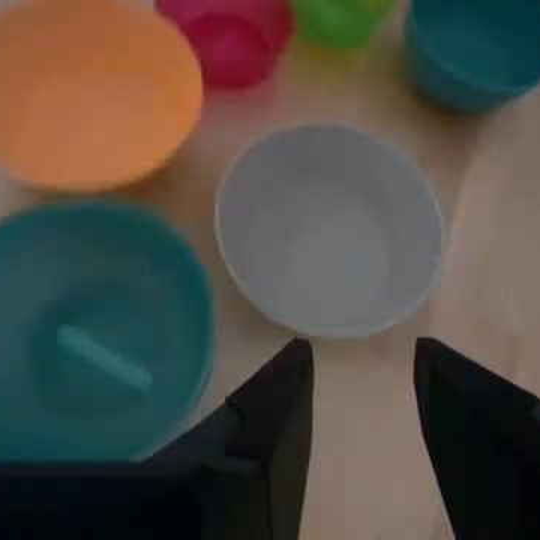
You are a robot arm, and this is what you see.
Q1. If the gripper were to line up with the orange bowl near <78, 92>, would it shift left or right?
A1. left

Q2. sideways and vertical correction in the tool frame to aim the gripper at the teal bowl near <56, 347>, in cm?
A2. left 19.4 centimetres / down 10.3 centimetres

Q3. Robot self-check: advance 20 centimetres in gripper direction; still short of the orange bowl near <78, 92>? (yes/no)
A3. yes

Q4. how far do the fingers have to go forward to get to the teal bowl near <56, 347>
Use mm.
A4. 195 millimetres

